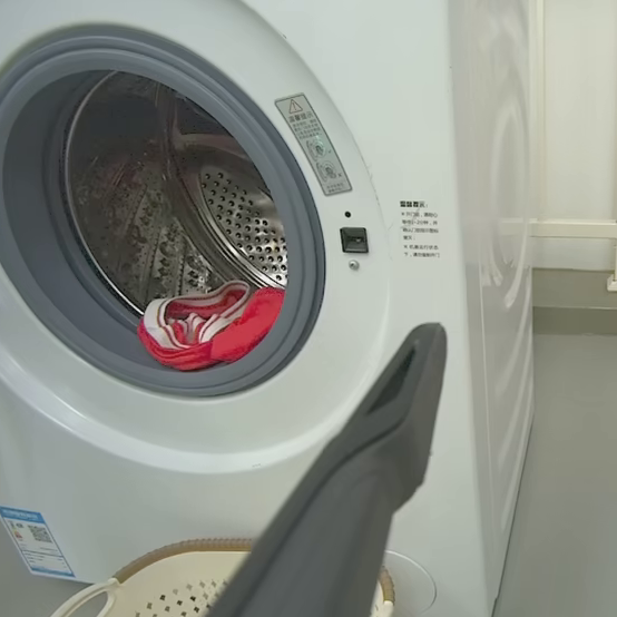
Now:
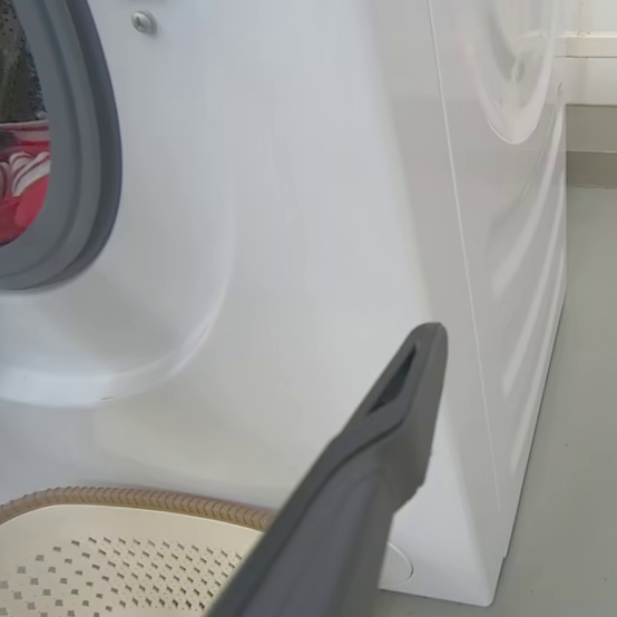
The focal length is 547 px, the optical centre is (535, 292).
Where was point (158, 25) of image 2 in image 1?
[360, 266]
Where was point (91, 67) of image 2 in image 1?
[318, 281]
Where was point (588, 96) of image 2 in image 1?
[546, 262]
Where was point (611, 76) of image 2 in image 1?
[565, 249]
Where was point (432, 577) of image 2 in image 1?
[448, 602]
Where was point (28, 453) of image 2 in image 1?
[163, 519]
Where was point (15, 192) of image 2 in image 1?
[203, 338]
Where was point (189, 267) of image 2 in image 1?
[337, 379]
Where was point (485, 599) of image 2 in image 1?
out of view
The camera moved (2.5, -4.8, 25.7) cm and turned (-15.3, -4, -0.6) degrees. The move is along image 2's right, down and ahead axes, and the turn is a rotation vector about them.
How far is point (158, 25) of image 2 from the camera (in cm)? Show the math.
Same point in image 1: (360, 266)
Lens distortion: small
With the camera's turn undone = (360, 266) rotated by (15.3, 4, 0.6) degrees = (395, 114)
Disparity in x = 395 - 158 = 237 px
Pixels from centre = 395 - 535 = -140 px
Depth = (focal length · move right - pixels from centre · move ahead) / disparity = (547 · 2.5 - (-140) · 25.7) / 237 = (1367.5 - (-3598)) / 237 = 4965.5 / 237 = 21.0 cm
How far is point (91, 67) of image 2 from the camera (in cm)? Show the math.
Same point in image 1: (318, 281)
Lens distortion: too large to triangulate
Estimated depth ≈ 22.2 cm
